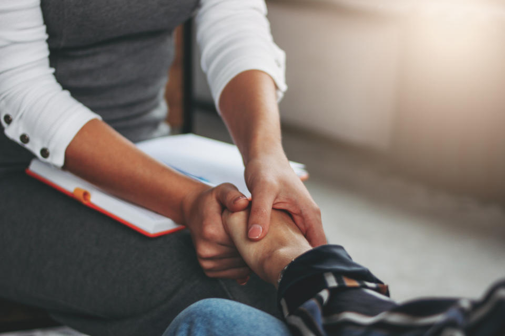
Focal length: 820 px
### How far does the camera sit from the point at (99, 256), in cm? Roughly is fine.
78 cm

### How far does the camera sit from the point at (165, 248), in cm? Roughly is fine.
78 cm

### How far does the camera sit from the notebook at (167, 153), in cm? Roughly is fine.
94 cm

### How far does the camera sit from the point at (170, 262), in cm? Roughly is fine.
77 cm

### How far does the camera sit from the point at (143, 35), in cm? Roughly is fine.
92 cm

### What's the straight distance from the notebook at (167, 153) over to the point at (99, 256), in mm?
192 mm

